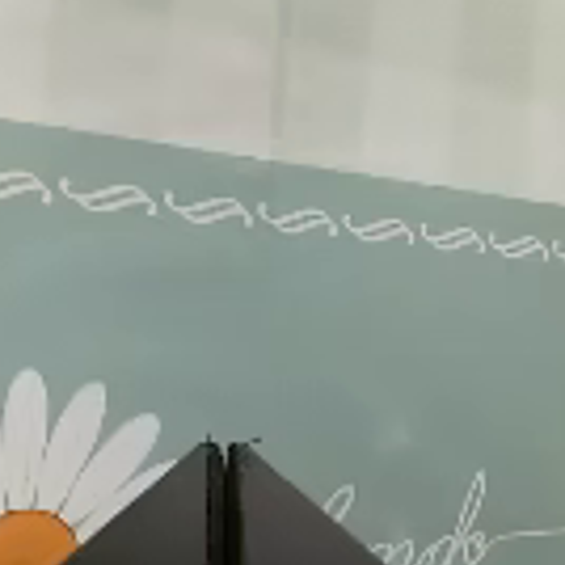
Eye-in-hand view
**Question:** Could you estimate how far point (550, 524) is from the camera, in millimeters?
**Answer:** 418 mm.

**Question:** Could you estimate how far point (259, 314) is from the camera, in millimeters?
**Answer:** 338 mm.

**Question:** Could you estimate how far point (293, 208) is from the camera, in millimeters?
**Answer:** 344 mm.

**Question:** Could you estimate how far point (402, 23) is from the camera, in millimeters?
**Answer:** 365 mm.

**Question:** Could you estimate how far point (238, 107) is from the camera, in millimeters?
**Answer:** 331 mm.

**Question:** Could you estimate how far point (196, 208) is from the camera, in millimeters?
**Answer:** 324 mm.

